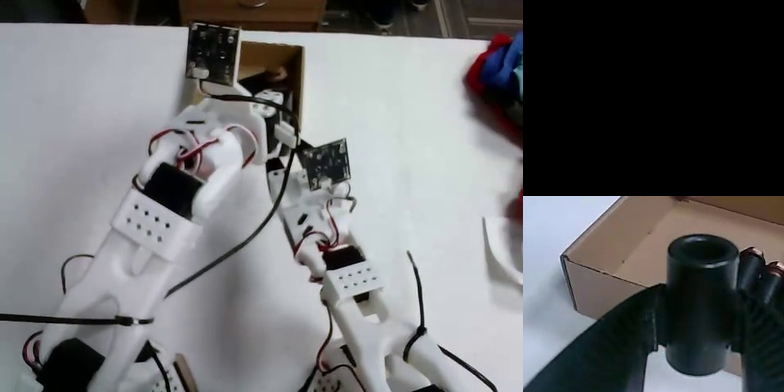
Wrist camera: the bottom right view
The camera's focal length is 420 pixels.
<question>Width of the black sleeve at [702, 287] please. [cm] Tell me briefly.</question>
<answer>In reality, the black sleeve at [702, 287] is 2.0 cm wide.</answer>
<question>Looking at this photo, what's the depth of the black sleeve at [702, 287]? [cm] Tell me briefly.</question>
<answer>From the lens, the black sleeve at [702, 287] is about 11.9 cm away.</answer>
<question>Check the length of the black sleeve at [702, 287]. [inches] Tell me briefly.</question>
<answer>Physically, the black sleeve at [702, 287] is about 1.7 in in length.</answer>
